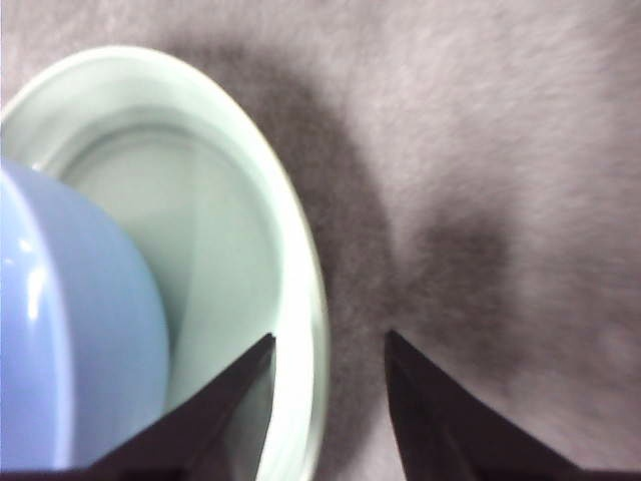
Which side edge, right or left, could the plate at (123, 122) reach only after the longer sideways trip?
Answer: Right
If someone looks at a mirrored copy of this photo, which side, right or left, should they search for the bowl at (85, 350)?
Answer: Right
After exchanging the two side halves of this picture, would the left half contain the part of the bowl at (85, 350)?
Answer: No
